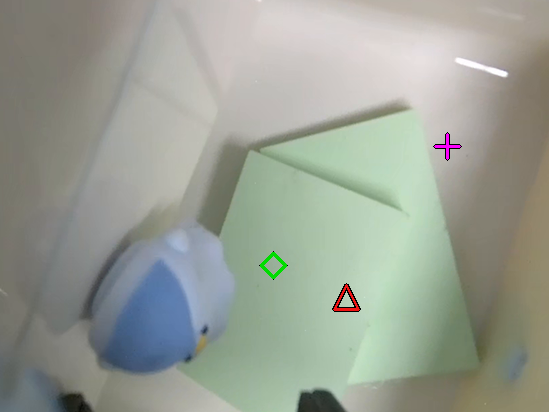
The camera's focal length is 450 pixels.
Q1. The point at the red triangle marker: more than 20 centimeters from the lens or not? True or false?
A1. false

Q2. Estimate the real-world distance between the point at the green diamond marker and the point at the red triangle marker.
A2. approx. 2.4 centimeters

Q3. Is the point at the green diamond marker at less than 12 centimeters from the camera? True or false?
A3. false

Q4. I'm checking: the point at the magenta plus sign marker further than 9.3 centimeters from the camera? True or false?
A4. true

